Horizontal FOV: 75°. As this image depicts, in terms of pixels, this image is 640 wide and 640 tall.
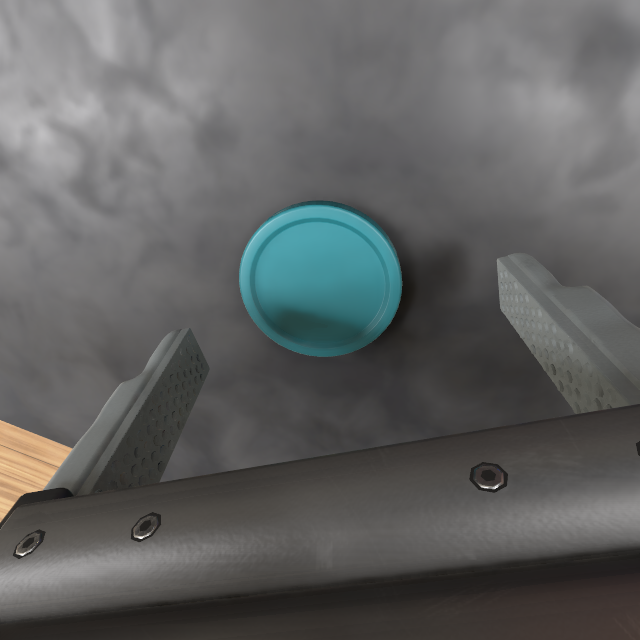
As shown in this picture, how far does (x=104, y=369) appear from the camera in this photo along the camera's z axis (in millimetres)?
225

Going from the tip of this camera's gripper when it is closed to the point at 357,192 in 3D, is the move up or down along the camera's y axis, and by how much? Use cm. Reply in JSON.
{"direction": "up", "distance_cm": 5.0}

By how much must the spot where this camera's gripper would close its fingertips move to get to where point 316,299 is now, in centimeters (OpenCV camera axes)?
(-0.9, -0.8, 3.1)

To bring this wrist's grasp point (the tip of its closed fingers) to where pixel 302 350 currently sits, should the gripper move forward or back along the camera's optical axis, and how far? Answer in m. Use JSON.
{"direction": "forward", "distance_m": 0.042}

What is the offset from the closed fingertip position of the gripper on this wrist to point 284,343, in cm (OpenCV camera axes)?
(-2.4, 1.2, 4.1)

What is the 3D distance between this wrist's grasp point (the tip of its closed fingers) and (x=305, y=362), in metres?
0.062

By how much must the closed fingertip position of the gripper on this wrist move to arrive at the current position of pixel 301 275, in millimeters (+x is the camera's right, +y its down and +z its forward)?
(-15, -18, 27)

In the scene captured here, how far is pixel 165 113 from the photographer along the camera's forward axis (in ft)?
0.532

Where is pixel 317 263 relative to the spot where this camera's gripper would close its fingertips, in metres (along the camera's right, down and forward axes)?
(-0.009, -0.023, 0.023)

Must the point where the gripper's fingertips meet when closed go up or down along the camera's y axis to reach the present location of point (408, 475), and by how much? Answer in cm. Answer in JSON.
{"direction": "down", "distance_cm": 2.3}

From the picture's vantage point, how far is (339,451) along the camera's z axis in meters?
0.234

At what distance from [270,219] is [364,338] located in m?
0.066

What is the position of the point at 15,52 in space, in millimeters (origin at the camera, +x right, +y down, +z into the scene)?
(-115, -101, 158)

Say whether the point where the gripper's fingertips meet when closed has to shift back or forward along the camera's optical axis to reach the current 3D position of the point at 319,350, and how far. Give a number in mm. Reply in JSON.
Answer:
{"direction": "forward", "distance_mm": 41}

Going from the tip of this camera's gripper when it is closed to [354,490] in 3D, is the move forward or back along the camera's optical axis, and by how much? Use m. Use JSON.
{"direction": "back", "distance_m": 0.093}

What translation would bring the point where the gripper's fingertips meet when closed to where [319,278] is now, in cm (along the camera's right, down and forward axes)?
(-0.8, -1.7, 2.6)

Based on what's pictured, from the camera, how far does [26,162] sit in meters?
0.177

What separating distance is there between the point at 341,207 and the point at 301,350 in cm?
6.8

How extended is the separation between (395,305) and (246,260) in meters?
0.066

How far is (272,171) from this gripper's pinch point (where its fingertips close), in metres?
0.066
